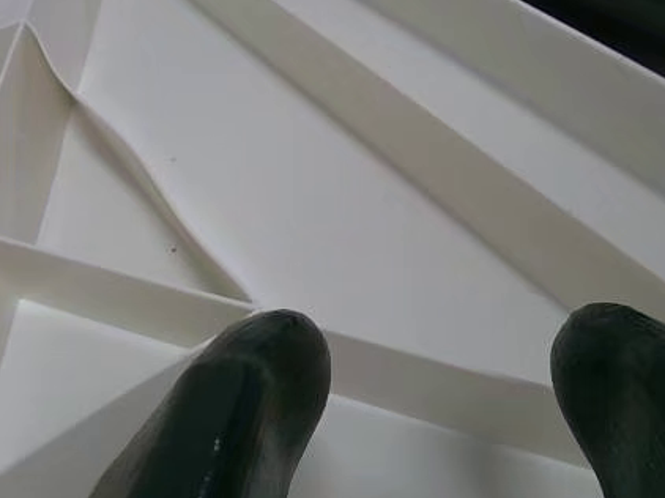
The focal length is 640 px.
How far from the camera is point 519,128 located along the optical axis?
0.582 ft

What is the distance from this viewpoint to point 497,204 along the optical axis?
160mm

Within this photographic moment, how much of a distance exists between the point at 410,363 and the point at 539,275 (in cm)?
4.2

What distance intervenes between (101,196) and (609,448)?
15.9 cm

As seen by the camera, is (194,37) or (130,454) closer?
(130,454)

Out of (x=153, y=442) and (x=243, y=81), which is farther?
(x=243, y=81)

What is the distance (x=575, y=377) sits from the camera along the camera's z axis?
3.53 inches

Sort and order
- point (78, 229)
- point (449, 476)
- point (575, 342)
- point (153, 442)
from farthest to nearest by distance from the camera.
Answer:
point (78, 229), point (449, 476), point (575, 342), point (153, 442)

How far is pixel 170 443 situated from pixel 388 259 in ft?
0.36

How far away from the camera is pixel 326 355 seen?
101 mm

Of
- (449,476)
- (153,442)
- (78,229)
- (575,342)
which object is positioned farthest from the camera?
(78,229)

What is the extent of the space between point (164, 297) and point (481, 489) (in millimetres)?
83

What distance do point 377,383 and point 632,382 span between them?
0.07 meters

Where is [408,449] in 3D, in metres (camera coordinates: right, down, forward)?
(0.016, 0.042, 0.132)

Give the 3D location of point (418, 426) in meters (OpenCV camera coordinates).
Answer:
(0.018, 0.039, 0.136)

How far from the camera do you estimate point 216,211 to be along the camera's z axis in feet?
0.60

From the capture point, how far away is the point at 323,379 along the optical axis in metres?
0.10

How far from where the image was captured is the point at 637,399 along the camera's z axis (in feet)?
0.24

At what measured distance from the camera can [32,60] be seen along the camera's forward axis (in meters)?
0.21

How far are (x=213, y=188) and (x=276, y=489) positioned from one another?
0.413 feet

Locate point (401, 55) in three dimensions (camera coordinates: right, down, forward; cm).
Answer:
(2.2, -6.0, 20.6)

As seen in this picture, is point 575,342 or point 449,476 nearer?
point 575,342

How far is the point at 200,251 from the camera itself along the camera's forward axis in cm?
17.2
